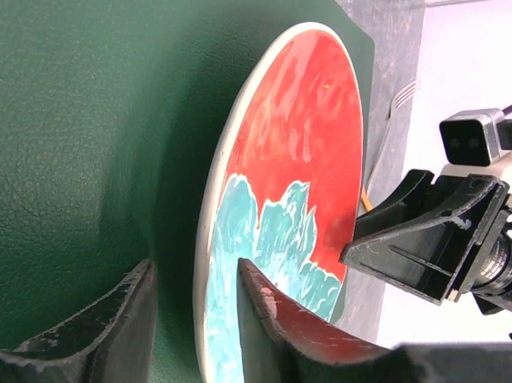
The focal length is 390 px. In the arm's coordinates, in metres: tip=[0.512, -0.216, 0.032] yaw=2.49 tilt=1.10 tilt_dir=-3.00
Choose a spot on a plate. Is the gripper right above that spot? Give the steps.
Plate: pixel (278, 211)
Spot straight below the gripper: (159, 260)
Gap right in the picture ≈ 0.088 m
Gap up in the picture ≈ 0.009 m
Picture right, in the arm's axes = (cos(yaw), sin(yaw)) = (cos(2.49), sin(2.49)) = (-0.795, 0.606)
Picture up, in the arm's axes = (-sin(yaw), cos(yaw)) = (-0.606, -0.795)
Move = gap right * picture right + gap up * picture up = 0.088 * (-0.795, 0.606) + 0.009 * (-0.606, -0.795) = (-0.075, 0.046) m
Goal = tip + move = (0.512, -0.216) + (-0.075, 0.046) = (0.437, -0.170) m
Distance to move = sqrt((-0.075)^2 + 0.046^2) = 0.088 m
Lined up (within 0.02 m)? 0.088 >= 0.02, so no
